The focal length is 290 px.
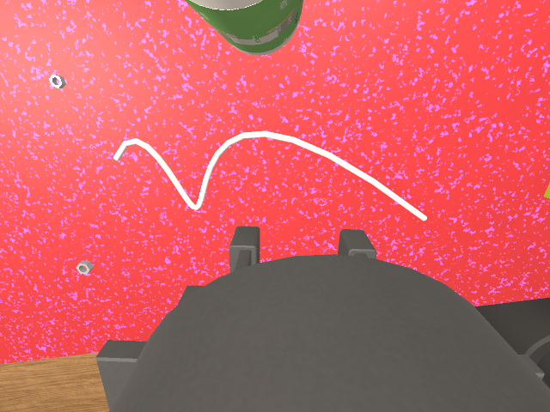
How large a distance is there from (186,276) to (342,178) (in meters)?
0.194

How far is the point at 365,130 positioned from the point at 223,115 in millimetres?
125

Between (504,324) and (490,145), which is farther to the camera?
(504,324)

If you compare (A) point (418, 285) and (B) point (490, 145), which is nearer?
(A) point (418, 285)

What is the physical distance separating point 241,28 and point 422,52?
6.39 inches

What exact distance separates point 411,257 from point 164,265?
25.8 cm

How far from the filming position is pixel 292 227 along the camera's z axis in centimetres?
28.9

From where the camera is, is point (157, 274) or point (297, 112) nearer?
point (297, 112)

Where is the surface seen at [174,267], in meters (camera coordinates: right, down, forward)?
(-0.109, 0.066, 0.312)

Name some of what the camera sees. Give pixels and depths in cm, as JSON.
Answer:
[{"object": "nut", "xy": [54, 81], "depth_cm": 24.9}]

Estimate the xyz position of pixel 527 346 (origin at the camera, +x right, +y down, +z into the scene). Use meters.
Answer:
(0.270, 0.150, 0.309)

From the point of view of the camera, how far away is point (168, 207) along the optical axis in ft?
0.944

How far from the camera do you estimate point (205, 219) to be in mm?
290

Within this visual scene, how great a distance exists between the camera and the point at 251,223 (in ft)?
0.951

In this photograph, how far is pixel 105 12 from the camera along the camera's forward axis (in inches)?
9.12

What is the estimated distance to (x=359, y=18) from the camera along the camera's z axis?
0.225 m

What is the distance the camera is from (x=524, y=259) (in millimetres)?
290

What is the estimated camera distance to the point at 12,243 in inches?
12.21
